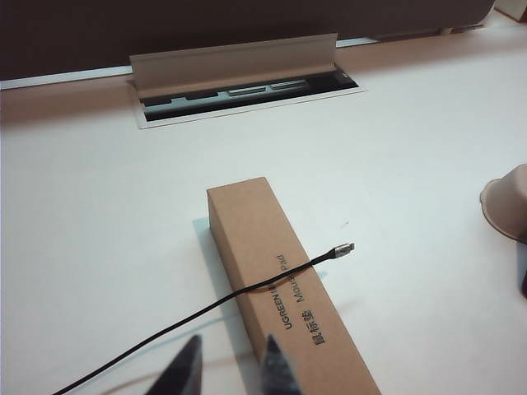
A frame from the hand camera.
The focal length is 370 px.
**Estimate the straight-line distance from the gripper tips to the cardboard box at pixel [257, 240]. Roughly is fine.**
25 centimeters.

